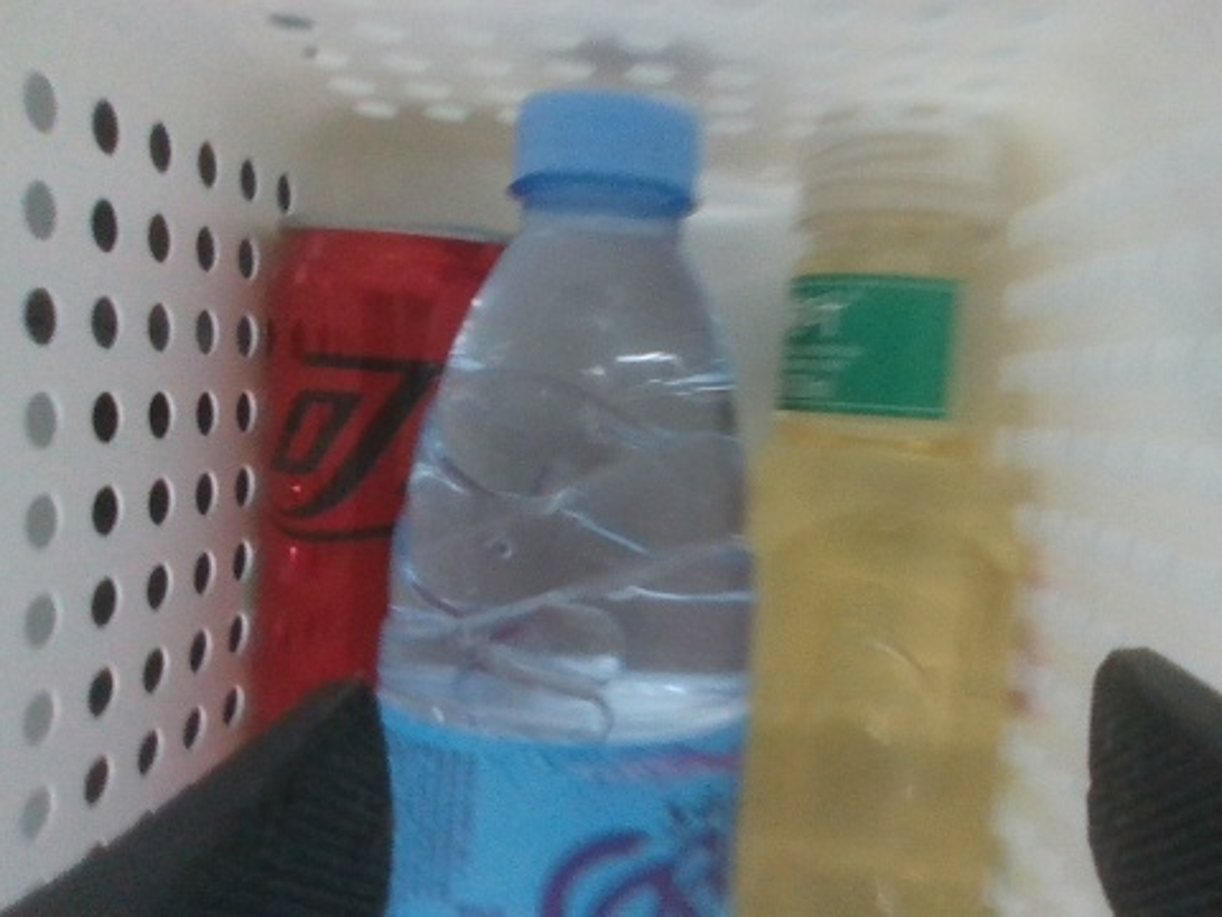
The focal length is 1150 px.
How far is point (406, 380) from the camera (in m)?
0.246
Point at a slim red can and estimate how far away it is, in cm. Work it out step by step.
Location: (334, 459)
Edge pixels: (252, 709), (398, 232)
Apparent size = √((398 − 252)² + (709 − 232)²) = 499 px
Real size ≈ 10.8 cm
Depth = focal length × real size / apparent size = 1150 × 10.8 / 499 = 24.9 cm
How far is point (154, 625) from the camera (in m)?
0.212
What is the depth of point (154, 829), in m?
0.088
